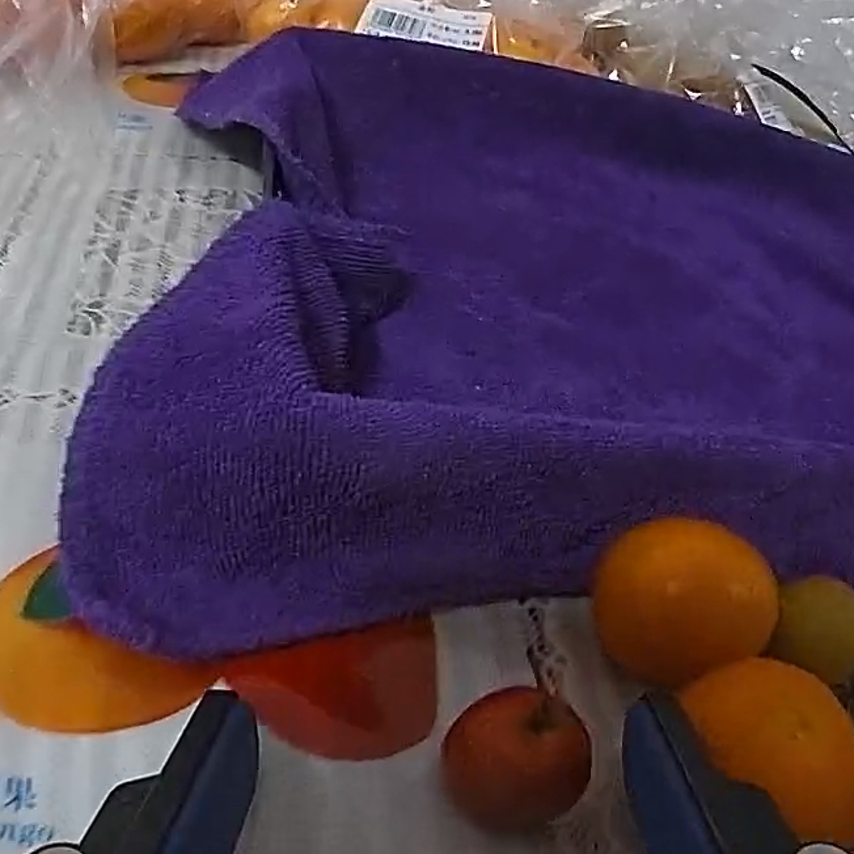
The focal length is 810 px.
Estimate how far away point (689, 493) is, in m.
0.147
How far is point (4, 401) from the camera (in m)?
0.158
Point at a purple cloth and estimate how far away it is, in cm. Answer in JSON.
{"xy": [524, 312], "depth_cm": 21.4}
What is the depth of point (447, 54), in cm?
26.6
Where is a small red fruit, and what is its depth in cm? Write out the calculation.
Pixel: (518, 755)
Edge pixels: (448, 793), (585, 724)
Span in the image = sqrt((585 - 448)^2 + (793 - 724)^2) = 153 px
Actual span: about 2.4 cm
Depth = focal length * actual span / span in the image = 810 * 2.4 / 153 = 12.7 cm
